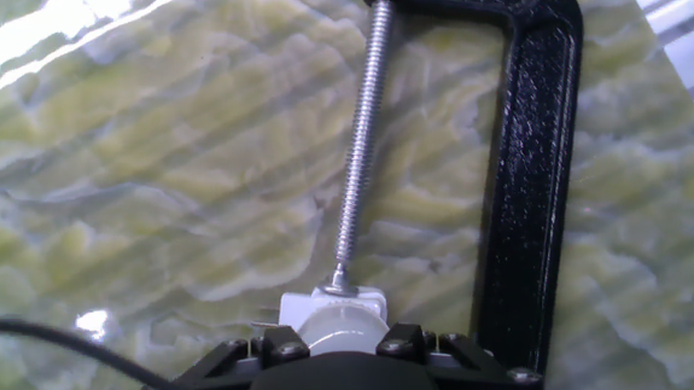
depth of the spot at pixel (x=217, y=95)
(A) 23.9 centimeters
(B) 35.3 centimeters
B
How far back from the lens is the spot at pixel (x=266, y=135)?
(A) 17.6 centimeters
(B) 8.8 centimeters
(C) 35.0 centimeters
(D) 69.7 centimeters
C
please estimate depth for the spot at pixel (x=138, y=343)
(A) 35.2 centimeters
(B) 54.9 centimeters
A
The spot at pixel (x=161, y=290) is less than 10 centimeters from camera, true?
(A) Yes
(B) No
B
Give me the depth of the spot at pixel (x=146, y=23).
(A) 23.2 centimeters
(B) 35.7 centimeters
B
How much distance separates the camera from the spot at pixel (x=509, y=95)?
(A) 57.2 centimeters
(B) 173.1 centimeters
(C) 99.5 centimeters
(D) 32.9 centimeters
D
Along the viewing direction, how far away is the spot at pixel (x=75, y=67)?
(A) 73.5 centimeters
(B) 36.0 centimeters
(C) 150.4 centimeters
B
